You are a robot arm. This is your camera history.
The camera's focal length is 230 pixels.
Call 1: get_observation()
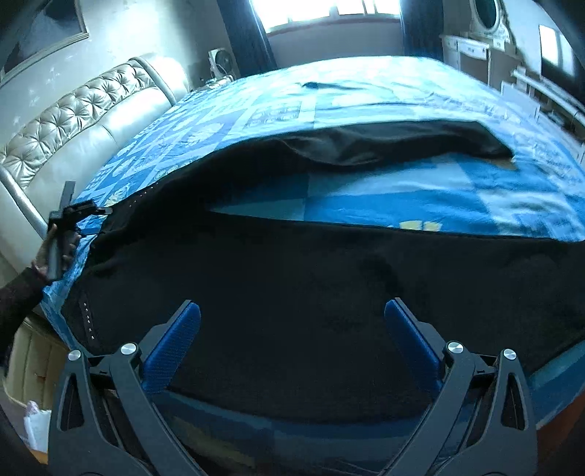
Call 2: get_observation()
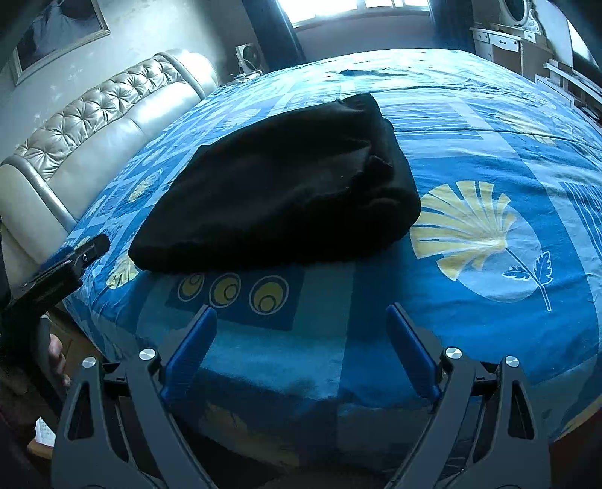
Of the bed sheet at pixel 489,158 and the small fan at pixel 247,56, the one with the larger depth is the small fan.
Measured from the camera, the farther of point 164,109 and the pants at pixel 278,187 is point 164,109.
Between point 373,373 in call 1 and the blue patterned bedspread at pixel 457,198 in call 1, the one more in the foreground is point 373,373 in call 1.
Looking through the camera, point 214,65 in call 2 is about 188.3 cm away.
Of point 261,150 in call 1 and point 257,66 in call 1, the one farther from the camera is point 257,66 in call 1.
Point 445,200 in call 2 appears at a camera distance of 20.2 cm.
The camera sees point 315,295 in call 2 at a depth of 18.4 cm.
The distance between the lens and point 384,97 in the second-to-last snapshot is 48.8 cm.
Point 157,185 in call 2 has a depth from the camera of 48.9 cm.
